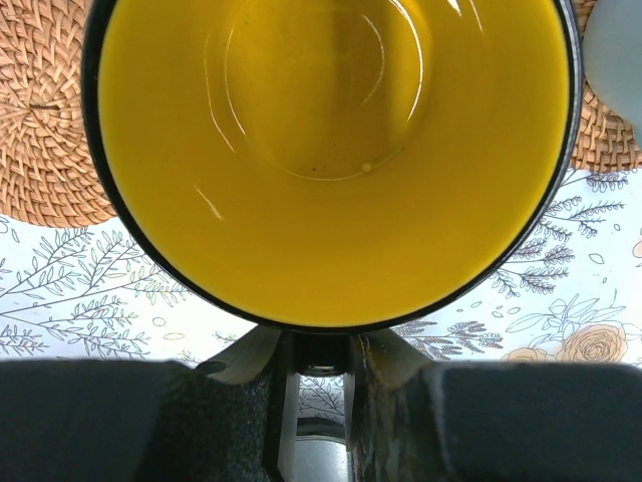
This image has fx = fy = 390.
(1) What is the direct line distance between the yellow cup seen at (331,151) and the pale cup seen at (615,40)?
(A) 4.1 inches
(B) 8.2 inches
Solution: A
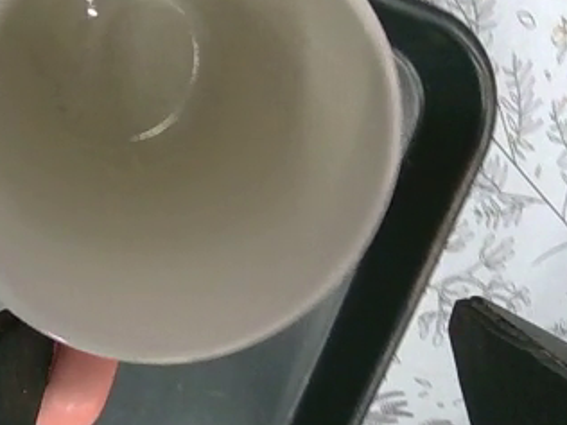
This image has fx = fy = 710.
(2) What is the direct line distance between the spot at (474,242) and the pink mug seen at (162,121)?
(A) 5.7 inches
(B) 14.0 inches
(C) 8.9 inches
(D) 3.6 inches
Solution: A
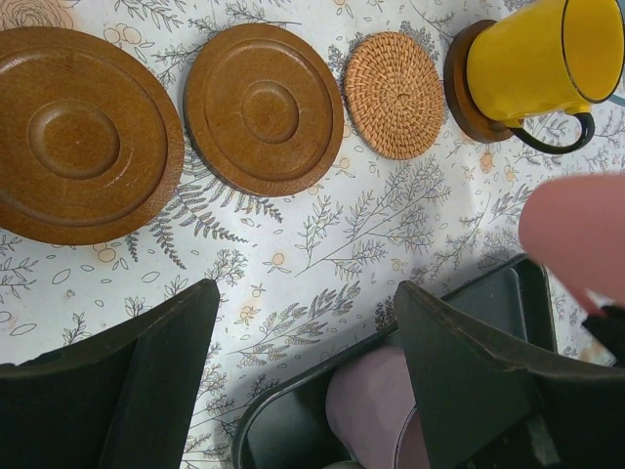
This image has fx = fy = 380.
(3) What is the direct line distance between the spot at (336,138) and the yellow mug seen at (532,59)?
(A) 9.1 inches
(B) 6.2 inches
Solution: B
